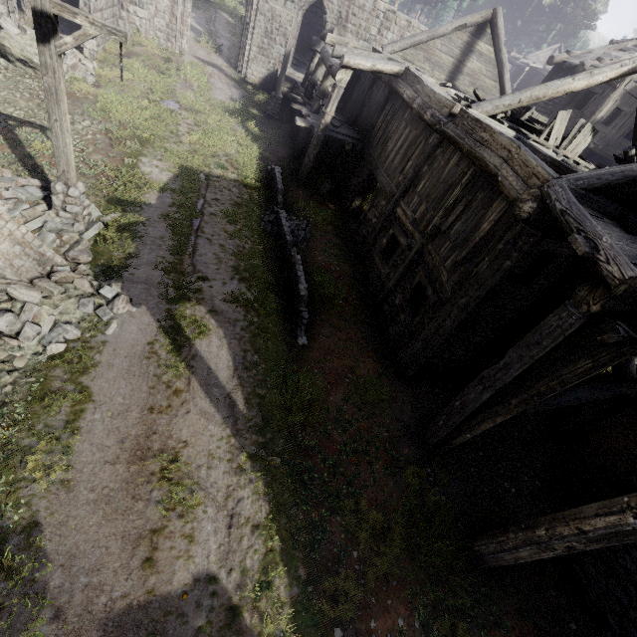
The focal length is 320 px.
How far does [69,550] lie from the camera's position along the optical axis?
183 inches

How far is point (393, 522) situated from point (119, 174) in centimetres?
1269

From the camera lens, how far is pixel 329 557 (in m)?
5.92

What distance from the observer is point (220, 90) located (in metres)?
17.9

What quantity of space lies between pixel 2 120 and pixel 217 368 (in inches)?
436

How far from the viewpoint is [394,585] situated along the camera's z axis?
6016 mm

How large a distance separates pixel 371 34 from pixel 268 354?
23.3 meters

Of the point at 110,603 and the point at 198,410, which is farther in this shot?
the point at 198,410

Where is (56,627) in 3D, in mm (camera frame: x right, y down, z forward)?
(-3413, 4021, 4145)

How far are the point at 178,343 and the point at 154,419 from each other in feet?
5.94

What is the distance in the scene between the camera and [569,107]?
19.5 meters

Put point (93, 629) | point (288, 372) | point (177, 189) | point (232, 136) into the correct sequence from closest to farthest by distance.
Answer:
point (93, 629)
point (288, 372)
point (177, 189)
point (232, 136)

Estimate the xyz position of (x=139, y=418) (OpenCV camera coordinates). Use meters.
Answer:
(-3.42, 1.91, 6.09)

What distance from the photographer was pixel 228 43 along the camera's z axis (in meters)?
23.5

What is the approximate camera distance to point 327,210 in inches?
560

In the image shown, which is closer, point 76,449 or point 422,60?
point 76,449

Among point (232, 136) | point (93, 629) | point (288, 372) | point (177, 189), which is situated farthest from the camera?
point (232, 136)

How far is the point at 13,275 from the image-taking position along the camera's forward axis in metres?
6.54

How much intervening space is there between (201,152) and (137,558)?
13.5 m

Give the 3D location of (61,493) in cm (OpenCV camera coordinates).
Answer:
(-406, 276, 503)

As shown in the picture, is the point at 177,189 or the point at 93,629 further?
the point at 177,189

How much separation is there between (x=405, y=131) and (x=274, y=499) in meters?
12.1

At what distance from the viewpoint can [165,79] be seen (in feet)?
52.2
